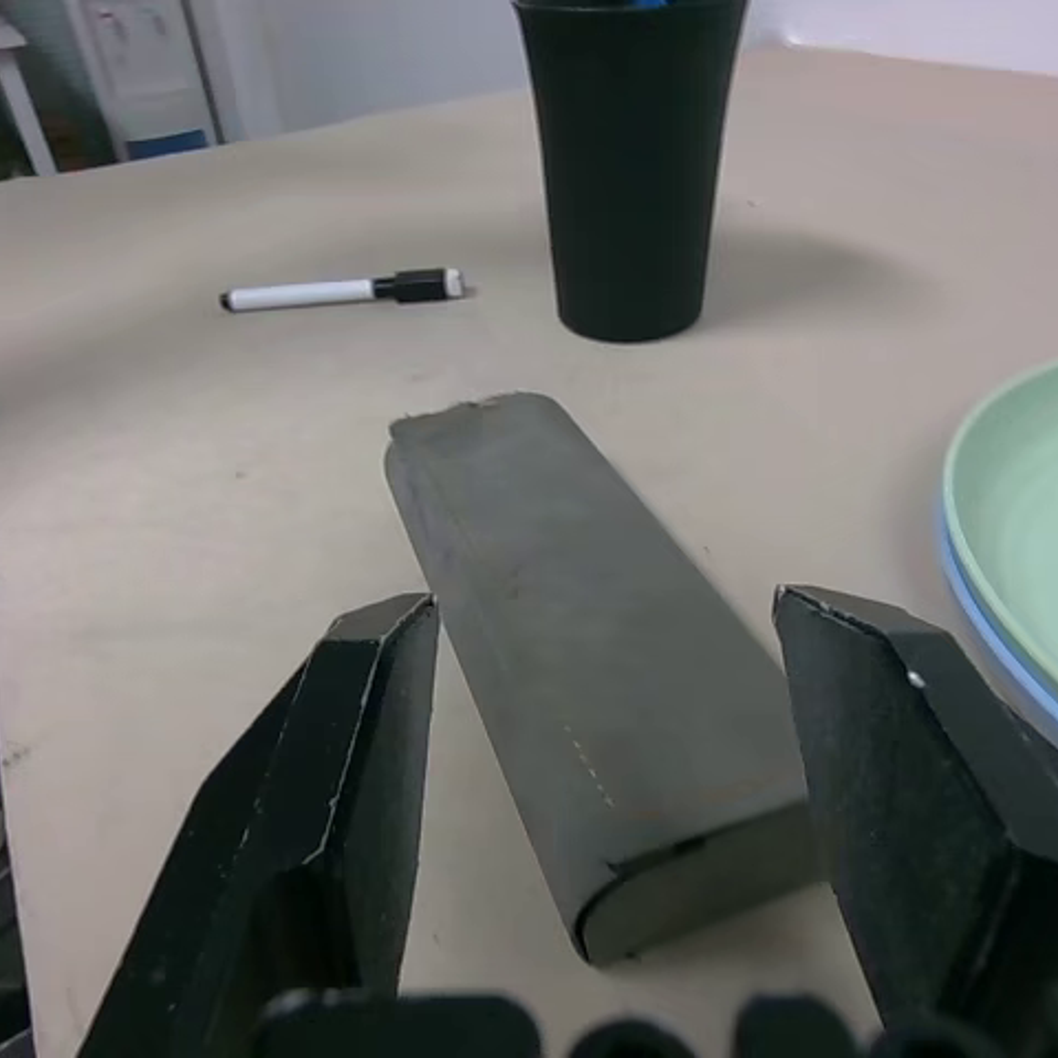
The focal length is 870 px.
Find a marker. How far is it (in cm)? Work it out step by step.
Position in the image: (433, 285)
Edges: (221, 302), (461, 282)
Size in pixels = √((461 - 221)² + (302 - 282)²) = 241 px
Actual size ≈ 11.3 cm
Distance = focal length · actual size / size in pixels = 870 · 11.3 / 241 = 40.8 cm
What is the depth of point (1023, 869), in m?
0.060
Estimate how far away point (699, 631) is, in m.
0.172
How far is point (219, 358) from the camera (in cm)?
36.8
